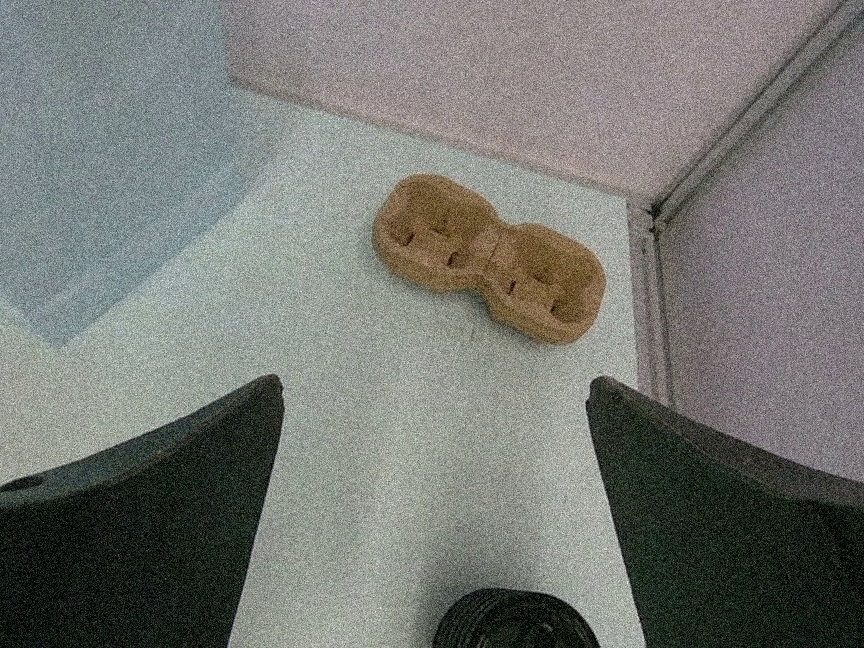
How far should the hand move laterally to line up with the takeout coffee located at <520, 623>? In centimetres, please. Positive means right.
+5.1
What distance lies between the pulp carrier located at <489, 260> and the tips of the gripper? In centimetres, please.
32.5
